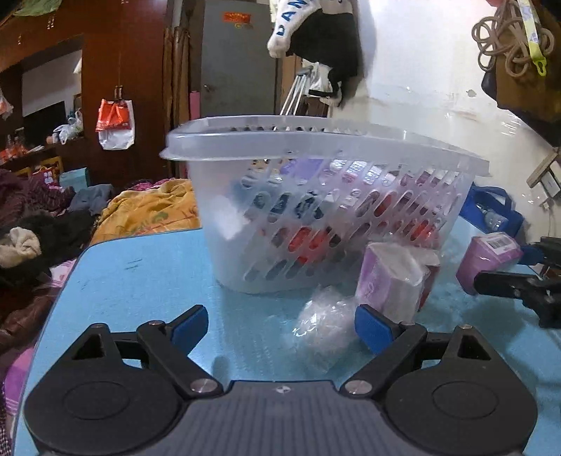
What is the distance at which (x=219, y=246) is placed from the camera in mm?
190

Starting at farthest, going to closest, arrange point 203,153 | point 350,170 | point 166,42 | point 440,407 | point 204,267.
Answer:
point 166,42
point 204,267
point 350,170
point 203,153
point 440,407

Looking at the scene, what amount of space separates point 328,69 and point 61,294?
1.356 metres

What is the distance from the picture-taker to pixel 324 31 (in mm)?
911

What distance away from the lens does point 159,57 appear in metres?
1.537

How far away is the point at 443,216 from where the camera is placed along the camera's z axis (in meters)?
0.214

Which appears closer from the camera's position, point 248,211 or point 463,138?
point 248,211

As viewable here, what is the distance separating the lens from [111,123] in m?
1.617

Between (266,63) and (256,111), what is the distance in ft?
1.717

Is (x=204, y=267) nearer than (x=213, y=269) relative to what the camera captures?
No

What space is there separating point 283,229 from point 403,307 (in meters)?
0.095

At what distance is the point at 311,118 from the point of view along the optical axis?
0.294 m

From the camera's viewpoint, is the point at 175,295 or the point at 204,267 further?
the point at 204,267

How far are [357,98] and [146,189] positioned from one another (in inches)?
44.71

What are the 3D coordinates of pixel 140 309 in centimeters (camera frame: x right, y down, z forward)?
(-11.5, 4.9, 19.0)

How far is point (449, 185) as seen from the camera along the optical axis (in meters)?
0.188

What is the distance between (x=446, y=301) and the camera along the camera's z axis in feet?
0.677

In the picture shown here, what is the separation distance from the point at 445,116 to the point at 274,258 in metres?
0.891

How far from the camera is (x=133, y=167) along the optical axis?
194.0 cm

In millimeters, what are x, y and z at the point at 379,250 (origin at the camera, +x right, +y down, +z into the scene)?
(62, 1, 157)

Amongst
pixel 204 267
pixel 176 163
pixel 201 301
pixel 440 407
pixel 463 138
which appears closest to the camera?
pixel 440 407

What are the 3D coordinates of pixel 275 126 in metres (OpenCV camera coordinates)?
(-0.006, -0.148, 0.291)

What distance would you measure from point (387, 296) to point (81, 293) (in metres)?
0.260
